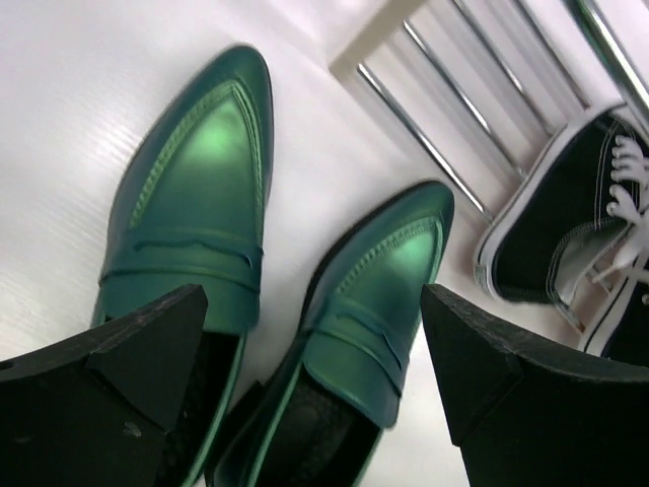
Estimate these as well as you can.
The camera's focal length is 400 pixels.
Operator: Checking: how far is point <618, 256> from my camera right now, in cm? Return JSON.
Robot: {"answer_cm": 30.2}
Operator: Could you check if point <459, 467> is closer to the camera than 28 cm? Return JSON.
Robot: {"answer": false}
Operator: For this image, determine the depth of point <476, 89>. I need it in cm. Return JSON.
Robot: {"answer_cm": 38.2}
